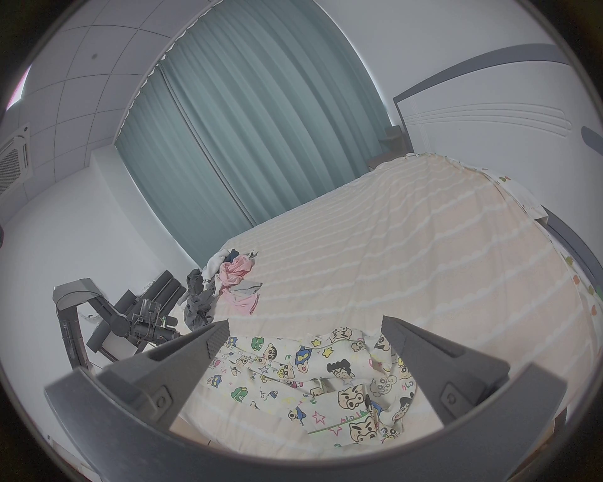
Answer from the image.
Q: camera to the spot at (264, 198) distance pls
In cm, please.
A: 171.0 cm.
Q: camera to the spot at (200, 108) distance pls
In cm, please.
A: 122.2 cm.
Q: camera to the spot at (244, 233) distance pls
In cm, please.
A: 159.8 cm.
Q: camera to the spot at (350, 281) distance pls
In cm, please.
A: 44.3 cm.
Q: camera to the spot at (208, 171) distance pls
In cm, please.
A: 160.4 cm.
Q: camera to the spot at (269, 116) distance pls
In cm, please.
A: 123.7 cm.
